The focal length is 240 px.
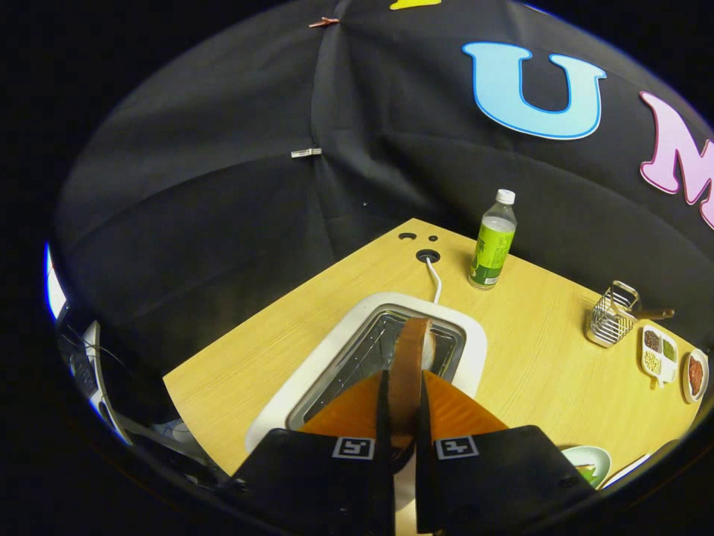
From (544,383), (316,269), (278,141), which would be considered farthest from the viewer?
(316,269)

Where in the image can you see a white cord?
[438,289]

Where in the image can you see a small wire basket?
(611,315)

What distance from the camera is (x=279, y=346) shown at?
37.5 centimetres

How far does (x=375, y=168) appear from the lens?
0.712 meters

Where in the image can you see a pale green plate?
(589, 457)

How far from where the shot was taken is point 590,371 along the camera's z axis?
22.7cm

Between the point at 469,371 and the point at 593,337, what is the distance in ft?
1.240

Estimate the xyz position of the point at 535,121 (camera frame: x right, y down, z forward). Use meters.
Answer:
(0.358, -0.382, 0.329)

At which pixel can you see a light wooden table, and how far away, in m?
(541, 356), 0.286 m

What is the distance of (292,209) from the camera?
2.462ft

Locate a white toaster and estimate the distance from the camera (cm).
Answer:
[340,350], 17.6 cm

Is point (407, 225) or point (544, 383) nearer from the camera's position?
point (544, 383)

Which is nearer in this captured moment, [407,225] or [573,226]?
[573,226]

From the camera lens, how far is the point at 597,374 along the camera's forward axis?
8.52 inches

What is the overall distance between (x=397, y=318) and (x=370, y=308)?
0.026 m

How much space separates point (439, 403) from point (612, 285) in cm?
47.0

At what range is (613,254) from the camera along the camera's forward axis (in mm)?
333

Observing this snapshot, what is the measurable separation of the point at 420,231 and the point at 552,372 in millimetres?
544

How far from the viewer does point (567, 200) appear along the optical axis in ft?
1.242

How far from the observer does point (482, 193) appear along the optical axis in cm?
53.6

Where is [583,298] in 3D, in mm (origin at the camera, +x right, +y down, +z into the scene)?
(517, 76, 380)

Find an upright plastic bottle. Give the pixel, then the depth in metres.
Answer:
(494, 240), 0.368 metres
